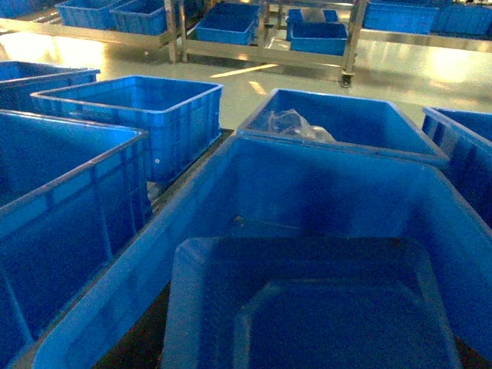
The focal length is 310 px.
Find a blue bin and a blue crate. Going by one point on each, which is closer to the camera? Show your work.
Blue bin: at (74, 201), depth: about 35.8 cm
Blue crate: at (380, 121), depth: about 87.5 cm
Comparison: 35.8 < 87.5
Closer to the camera: blue bin
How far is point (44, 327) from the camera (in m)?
0.337
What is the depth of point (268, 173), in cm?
52.5
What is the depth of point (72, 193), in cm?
35.3
